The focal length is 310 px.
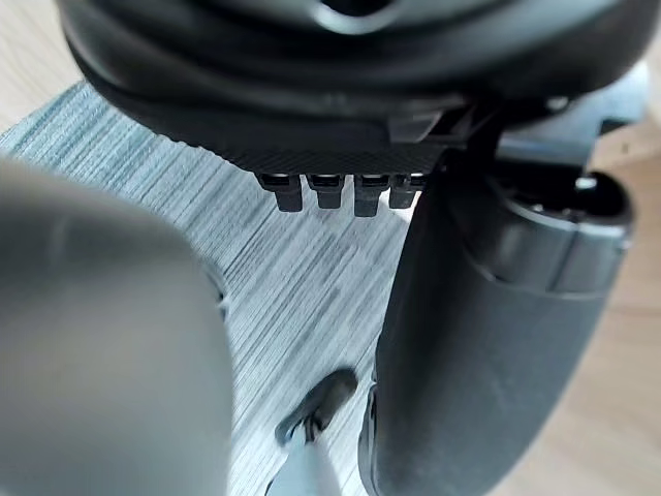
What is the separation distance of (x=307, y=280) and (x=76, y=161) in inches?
17.31

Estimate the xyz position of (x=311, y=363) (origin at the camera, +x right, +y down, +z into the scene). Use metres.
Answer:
(-0.069, 0.201, 0.624)

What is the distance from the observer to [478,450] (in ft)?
0.198

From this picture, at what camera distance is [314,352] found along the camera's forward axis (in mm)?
625

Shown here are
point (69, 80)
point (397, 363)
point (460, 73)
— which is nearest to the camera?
point (460, 73)

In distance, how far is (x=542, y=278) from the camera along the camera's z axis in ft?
0.149

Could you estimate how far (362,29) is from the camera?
1.52 inches

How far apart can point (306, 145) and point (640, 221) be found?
2.252 ft

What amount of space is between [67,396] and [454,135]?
9.6cm

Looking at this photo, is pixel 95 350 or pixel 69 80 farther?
pixel 69 80

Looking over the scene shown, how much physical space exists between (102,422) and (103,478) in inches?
0.52

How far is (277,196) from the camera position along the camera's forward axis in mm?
147

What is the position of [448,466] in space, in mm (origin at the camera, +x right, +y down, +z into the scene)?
(21, 42, 64)

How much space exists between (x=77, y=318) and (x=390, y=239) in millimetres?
623

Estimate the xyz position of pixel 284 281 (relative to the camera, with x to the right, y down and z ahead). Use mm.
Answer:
(-120, 36, 611)

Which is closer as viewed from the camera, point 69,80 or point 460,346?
point 460,346

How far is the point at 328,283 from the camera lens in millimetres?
635

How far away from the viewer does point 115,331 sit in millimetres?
87

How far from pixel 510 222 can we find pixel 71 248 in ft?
0.384

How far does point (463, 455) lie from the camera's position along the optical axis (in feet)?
0.202

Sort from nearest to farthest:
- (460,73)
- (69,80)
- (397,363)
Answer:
(460,73) < (397,363) < (69,80)

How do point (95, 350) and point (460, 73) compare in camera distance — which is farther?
point (95, 350)

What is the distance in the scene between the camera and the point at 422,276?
0.055 meters
